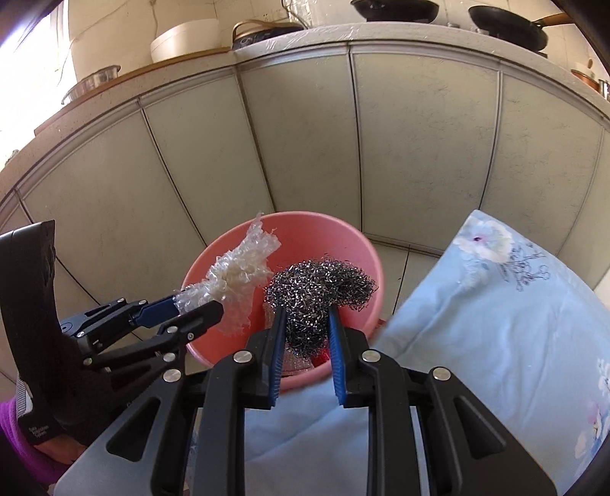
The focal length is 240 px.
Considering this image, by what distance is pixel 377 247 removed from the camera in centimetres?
88.9

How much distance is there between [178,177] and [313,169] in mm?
444

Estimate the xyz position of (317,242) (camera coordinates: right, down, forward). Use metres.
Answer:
(0.015, -0.013, 0.321)

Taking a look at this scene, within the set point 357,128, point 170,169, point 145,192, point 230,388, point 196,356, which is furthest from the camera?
point 357,128

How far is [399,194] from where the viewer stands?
0.693 metres

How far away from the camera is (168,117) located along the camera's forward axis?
45.5cm

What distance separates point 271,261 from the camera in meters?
0.350

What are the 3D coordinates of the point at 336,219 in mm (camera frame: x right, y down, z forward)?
(37, -40, 285)

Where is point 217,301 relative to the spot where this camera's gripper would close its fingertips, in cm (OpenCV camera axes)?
(-6.8, 0.1, 3.7)

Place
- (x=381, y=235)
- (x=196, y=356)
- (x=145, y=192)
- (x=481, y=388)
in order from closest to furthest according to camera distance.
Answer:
(x=481, y=388) < (x=196, y=356) < (x=145, y=192) < (x=381, y=235)

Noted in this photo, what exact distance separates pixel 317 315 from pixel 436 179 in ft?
2.160

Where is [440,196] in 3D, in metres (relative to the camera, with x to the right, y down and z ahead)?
(0.409, -0.169, 0.619)

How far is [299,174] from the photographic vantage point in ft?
2.689

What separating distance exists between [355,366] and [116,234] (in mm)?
585

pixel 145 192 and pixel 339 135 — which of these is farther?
pixel 339 135

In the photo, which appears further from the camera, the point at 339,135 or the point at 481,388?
the point at 339,135

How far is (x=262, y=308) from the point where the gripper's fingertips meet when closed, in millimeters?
281

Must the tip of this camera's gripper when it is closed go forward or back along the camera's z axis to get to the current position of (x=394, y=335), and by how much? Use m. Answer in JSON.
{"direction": "forward", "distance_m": 0.049}

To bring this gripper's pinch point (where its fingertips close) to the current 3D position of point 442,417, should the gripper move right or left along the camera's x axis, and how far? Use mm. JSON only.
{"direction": "right", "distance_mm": 38}

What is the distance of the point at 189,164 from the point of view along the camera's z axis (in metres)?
0.569

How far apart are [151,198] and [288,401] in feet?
1.851

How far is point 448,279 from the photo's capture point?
204 mm

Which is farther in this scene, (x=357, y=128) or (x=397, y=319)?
(x=357, y=128)

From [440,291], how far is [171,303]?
0.240 metres

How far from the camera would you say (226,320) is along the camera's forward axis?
178 millimetres

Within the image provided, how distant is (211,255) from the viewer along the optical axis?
0.288 m

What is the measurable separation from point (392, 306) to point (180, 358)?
0.722m
